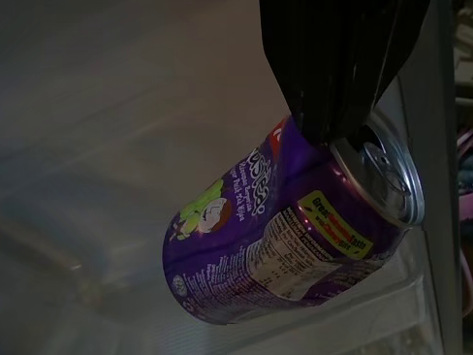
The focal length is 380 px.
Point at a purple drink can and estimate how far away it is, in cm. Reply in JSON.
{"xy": [302, 218], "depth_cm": 10.6}
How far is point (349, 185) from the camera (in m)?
0.100
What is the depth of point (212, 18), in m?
0.148
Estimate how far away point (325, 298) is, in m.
0.135
